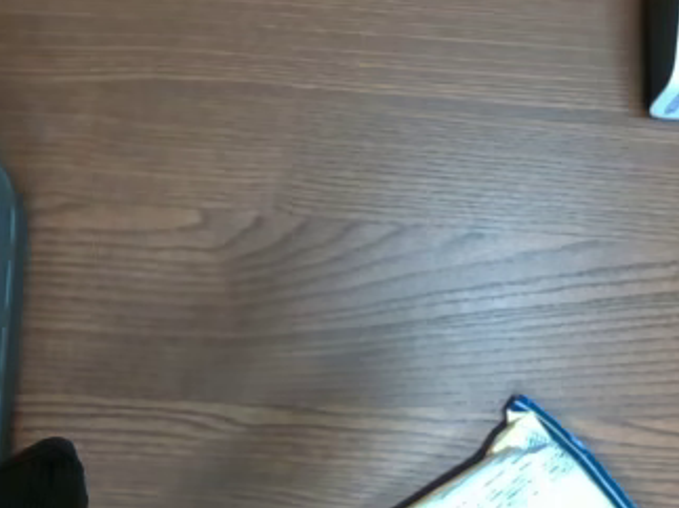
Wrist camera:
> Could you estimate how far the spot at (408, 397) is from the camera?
approx. 44.5 centimeters
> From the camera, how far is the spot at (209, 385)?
approx. 45.1 centimeters
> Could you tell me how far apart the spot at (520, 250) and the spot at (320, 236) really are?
approx. 13.5 centimeters
